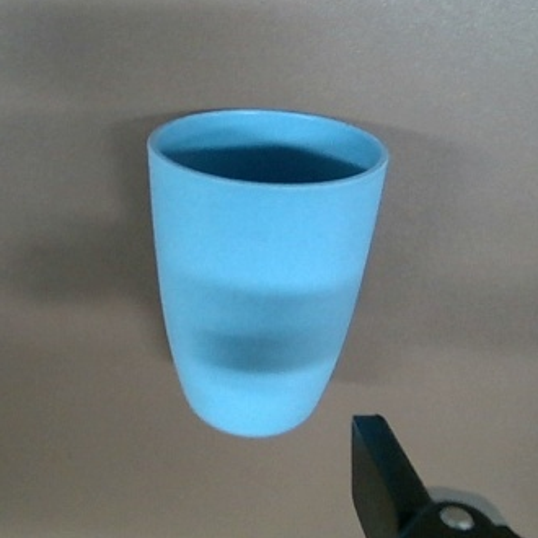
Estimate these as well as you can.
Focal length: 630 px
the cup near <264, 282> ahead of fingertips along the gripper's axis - 4.6 centimeters.
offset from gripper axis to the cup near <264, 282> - 2.9 centimeters to the right, 2.8 centimeters up.
